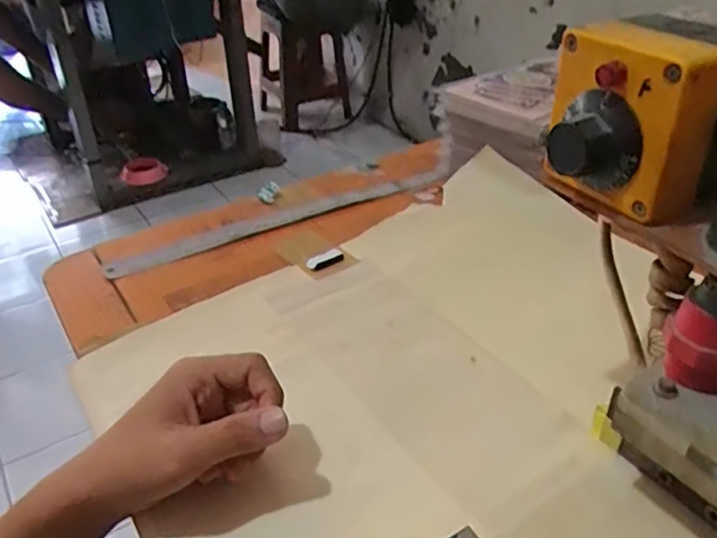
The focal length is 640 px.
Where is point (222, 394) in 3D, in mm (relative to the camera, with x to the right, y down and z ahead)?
(-79, 73, 374)

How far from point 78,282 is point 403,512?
0.415m

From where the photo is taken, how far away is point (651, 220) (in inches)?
12.06

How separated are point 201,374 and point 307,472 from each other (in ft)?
0.297

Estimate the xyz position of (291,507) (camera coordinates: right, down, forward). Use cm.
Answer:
(-3.9, 14.1, 37.8)

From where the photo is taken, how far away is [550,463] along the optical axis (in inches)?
15.77

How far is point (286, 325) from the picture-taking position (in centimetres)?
51.7

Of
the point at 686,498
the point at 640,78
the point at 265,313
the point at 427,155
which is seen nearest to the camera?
the point at 640,78

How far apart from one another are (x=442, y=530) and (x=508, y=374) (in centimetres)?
14.8

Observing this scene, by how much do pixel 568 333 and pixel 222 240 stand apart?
345 mm

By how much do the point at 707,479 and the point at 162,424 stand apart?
0.937 feet

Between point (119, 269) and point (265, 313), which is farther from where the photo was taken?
point (119, 269)

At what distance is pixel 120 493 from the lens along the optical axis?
0.354 meters

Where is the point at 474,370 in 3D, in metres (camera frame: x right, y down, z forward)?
(0.086, 0.075, 0.475)

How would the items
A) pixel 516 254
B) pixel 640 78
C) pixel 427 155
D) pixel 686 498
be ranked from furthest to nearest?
pixel 427 155, pixel 516 254, pixel 686 498, pixel 640 78

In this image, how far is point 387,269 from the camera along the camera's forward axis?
583 mm

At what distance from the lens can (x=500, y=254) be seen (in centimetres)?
59.5

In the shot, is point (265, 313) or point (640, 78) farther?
point (265, 313)

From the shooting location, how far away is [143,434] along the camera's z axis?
358mm

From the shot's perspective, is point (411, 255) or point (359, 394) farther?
point (411, 255)

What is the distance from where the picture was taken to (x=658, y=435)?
0.321 m

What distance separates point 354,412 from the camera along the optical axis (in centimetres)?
44.0
